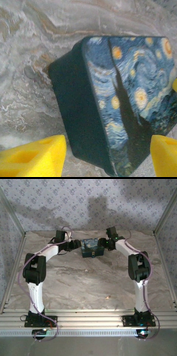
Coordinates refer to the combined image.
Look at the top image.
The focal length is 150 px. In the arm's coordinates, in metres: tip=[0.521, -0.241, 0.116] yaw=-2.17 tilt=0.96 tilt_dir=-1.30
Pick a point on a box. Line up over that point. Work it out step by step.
Box: pixel (134, 96)
Spot straight below the gripper: (51, 134)
Gap right in the picture ≈ 0.052 m
Gap up in the picture ≈ 0.039 m
Picture right, in the arm's axes = (cos(yaw), sin(yaw)) = (cos(-2.17), sin(-2.17)) = (-0.564, -0.826)
Picture up, in the arm's axes = (-sin(yaw), cos(yaw)) = (0.826, -0.564)
Move = gap right × picture right + gap up × picture up = 0.052 × (-0.564, -0.826) + 0.039 × (0.826, -0.564) = (0.003, -0.065) m
New position = tip + move = (0.521, -0.241) + (0.003, -0.065) = (0.524, -0.306) m
Length of the move = √(0.003² + (-0.065)²) = 0.065 m
Lined up before moving (within 0.02 m)? 0.065 ≥ 0.02, so no
